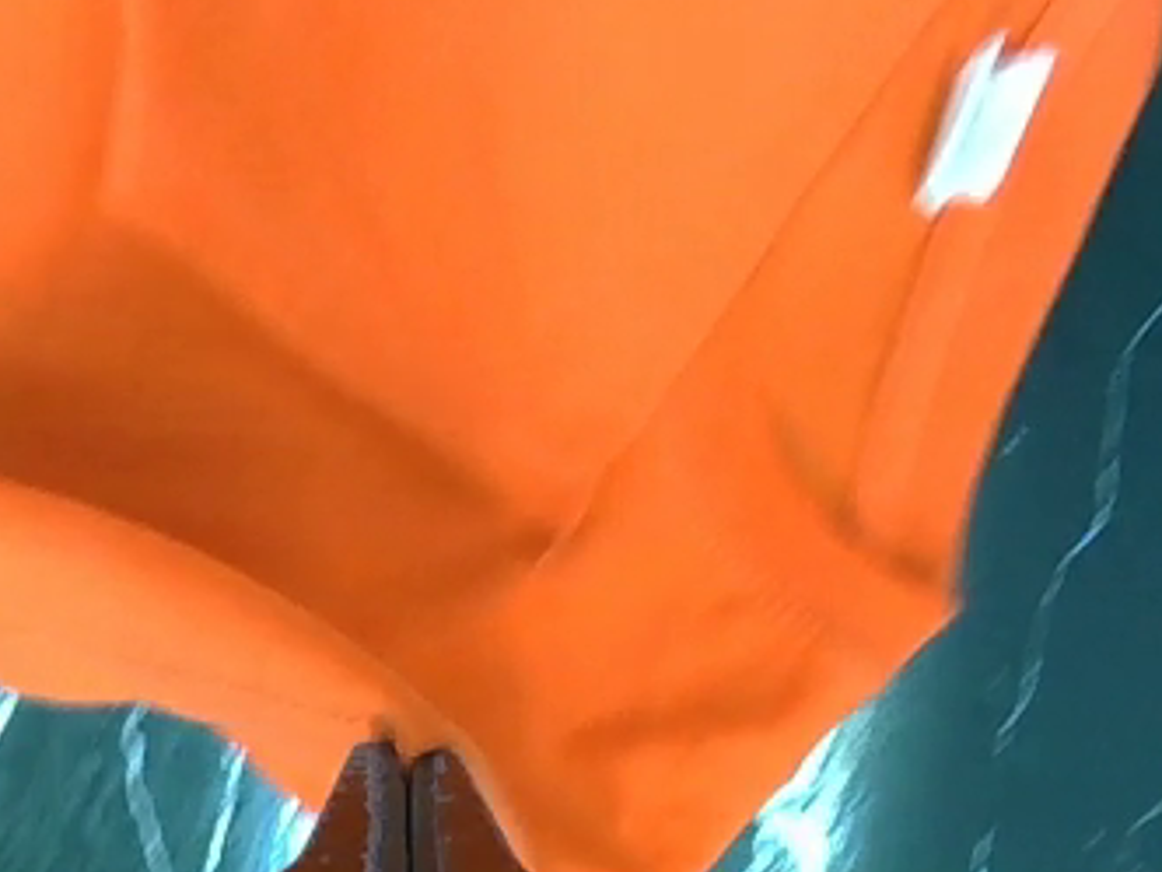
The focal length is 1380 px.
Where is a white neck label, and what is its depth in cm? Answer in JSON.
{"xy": [992, 120], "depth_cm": 27.1}
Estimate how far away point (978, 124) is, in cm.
27.2
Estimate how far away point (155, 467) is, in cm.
28.9
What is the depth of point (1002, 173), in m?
0.275
